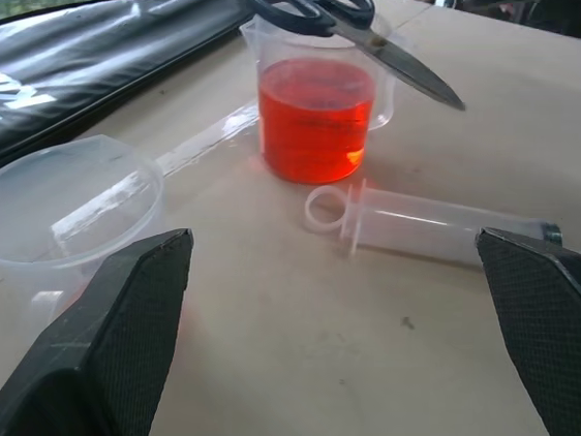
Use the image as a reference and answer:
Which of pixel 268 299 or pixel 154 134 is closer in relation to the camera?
pixel 268 299

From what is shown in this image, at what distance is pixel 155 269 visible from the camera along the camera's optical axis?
0.256 ft

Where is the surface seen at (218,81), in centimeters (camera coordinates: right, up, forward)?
(-6.9, 13.4, 40.1)

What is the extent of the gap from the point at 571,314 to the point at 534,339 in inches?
0.46

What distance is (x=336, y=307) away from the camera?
214 millimetres

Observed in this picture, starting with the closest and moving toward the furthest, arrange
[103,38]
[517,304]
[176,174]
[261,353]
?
[517,304]
[261,353]
[176,174]
[103,38]

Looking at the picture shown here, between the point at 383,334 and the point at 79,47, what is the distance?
0.376m

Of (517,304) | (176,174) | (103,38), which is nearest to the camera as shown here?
(517,304)

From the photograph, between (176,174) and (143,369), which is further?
(176,174)

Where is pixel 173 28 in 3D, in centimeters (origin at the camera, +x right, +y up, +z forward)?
(-12.6, 20.6, 44.3)

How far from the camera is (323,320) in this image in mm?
208

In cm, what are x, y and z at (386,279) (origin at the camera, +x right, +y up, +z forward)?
(5.4, -3.4, 22.6)

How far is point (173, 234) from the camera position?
0.096 m

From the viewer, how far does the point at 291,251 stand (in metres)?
0.239

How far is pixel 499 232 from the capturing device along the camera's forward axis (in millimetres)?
94

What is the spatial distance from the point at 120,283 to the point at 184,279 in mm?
29

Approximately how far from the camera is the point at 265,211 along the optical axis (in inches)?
10.42

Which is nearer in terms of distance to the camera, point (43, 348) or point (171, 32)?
point (43, 348)

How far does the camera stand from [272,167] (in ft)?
0.970

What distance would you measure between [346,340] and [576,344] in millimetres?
143

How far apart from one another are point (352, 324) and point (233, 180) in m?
0.137

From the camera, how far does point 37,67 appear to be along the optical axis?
34.5 centimetres
